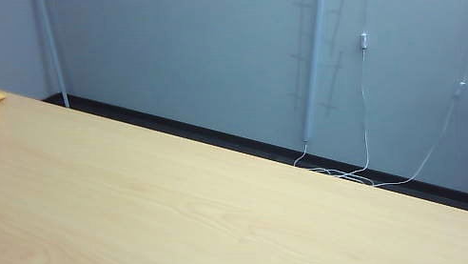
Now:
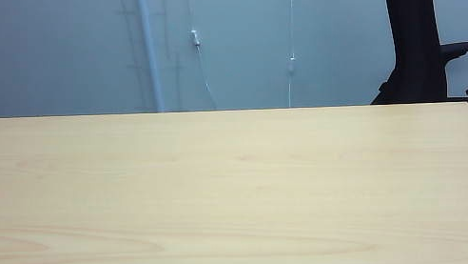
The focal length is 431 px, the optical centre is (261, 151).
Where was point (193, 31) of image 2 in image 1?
[363, 35]
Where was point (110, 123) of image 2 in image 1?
[295, 182]
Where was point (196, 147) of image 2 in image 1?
[375, 246]
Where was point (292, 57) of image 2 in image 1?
[463, 81]
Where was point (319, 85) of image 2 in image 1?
out of view
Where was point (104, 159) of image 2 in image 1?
[292, 236]
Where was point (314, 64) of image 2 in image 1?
out of view
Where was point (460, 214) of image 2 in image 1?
out of view
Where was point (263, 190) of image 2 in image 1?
out of view
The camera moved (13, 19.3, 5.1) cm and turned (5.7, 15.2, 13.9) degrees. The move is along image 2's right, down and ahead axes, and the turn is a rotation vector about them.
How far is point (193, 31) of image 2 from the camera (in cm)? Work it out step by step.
Same point in image 1: (363, 35)
Lens distortion: small
With the camera's turn undone = (363, 35) rotated by (-5.7, -15.2, -13.9) degrees = (223, 75)
Parallax in y = 75 - 31 = 44 px
Pixels from centre = 75 - 151 = -76 px
Depth = (focal length * move down - pixels from centre * move ahead) / parallax = (431 * 19.3 - (-76) * 5.1) / 44 = (8318.3 - (-387.6)) / 44 = 8705.9 / 44 = 197.9 cm
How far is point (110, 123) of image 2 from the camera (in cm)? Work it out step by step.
Same point in image 1: (295, 182)
Lens distortion: small
With the camera's turn undone = (295, 182) rotated by (-5.7, -15.2, -13.9) degrees = (192, 231)
Parallax in y = 231 - 123 = 108 px
Pixels from centre = 231 - 151 = 80 px
Depth = (focal length * move down - pixels from centre * move ahead) / parallax = (431 * 19.3 - 80 * 5.1) / 108 = (8318.3 - 408) / 108 = 7910.3 / 108 = 73.2 cm
